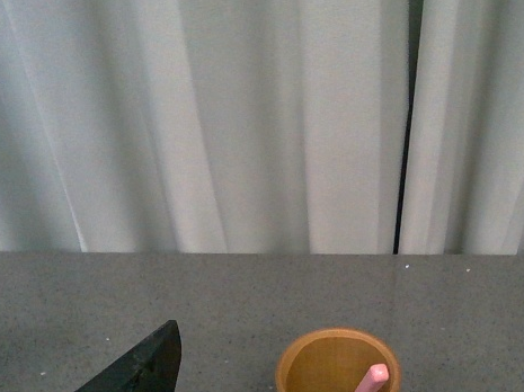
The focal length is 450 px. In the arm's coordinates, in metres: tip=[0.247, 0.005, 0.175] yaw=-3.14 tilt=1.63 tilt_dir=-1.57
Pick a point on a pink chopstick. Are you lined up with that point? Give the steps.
Pink chopstick: at (375, 379)
Spot straight below the gripper: below the picture
Offset right in the picture ≈ 0.014 m
Offset up in the picture ≈ 0.066 m
Picture right, in the arm's axes = (cos(yaw), sin(yaw)) = (cos(-3.14), sin(-3.14)) = (-1.000, -0.002)
Picture up, in the arm's axes = (-sin(yaw), cos(yaw)) = (0.002, -1.000)
Move = offset right × picture right + offset up × picture up = 0.014 × (-1.000, -0.002) + 0.066 × (0.002, -1.000) = (-0.014, -0.066) m
Goal = tip + move = (0.247, 0.005) + (-0.014, -0.066) = (0.233, -0.061) m
Length of the move = √((-0.014)² + (-0.066)²) = 0.067 m
Lined up (within 0.02 m)? 0.067 ≥ 0.02, so no
